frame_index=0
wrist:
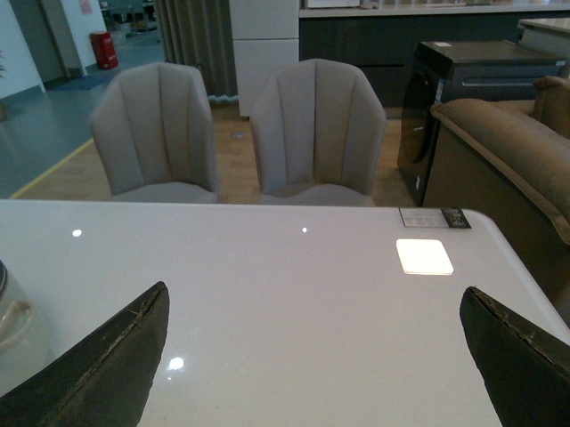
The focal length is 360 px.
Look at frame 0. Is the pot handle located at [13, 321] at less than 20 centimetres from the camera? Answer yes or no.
no
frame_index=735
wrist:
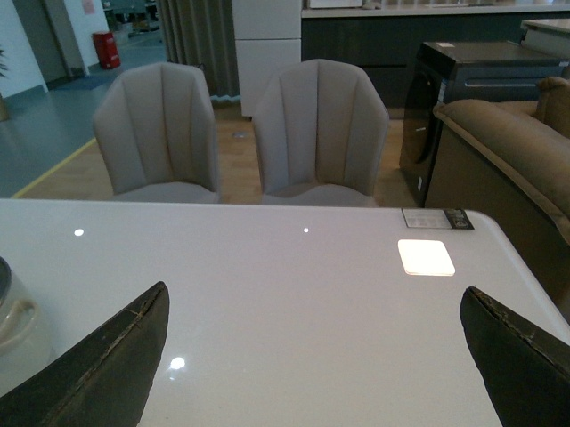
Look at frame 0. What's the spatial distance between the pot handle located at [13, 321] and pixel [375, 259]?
54.5 centimetres
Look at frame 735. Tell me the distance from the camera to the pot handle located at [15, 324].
38.2 centimetres
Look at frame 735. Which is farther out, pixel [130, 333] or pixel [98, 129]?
pixel [98, 129]
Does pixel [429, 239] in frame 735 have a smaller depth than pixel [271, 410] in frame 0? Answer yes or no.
no
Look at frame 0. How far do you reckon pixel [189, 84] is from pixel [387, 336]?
98.1 centimetres
